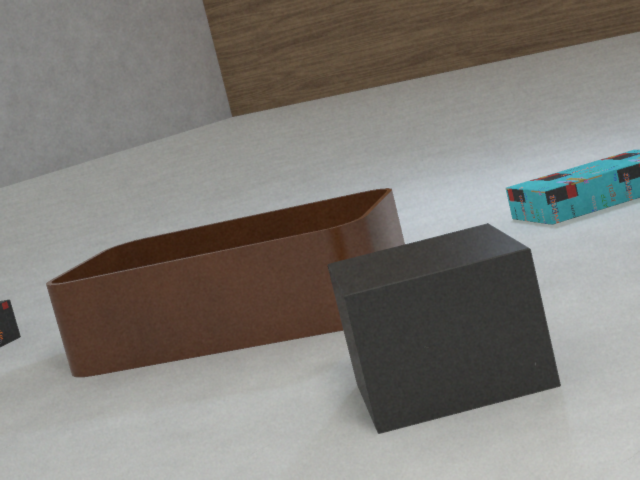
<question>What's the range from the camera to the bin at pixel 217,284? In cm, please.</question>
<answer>109.2 cm</answer>
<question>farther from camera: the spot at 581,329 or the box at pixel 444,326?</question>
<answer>the spot at 581,329</answer>
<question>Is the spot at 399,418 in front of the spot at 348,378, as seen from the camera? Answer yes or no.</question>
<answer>yes</answer>
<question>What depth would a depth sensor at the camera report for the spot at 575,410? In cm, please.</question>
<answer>73.7 cm</answer>
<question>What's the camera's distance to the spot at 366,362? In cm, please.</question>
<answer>77.4 cm</answer>
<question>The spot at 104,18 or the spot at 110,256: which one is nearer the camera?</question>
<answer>the spot at 110,256</answer>
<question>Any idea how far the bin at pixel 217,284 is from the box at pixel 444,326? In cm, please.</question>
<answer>35.8 cm</answer>
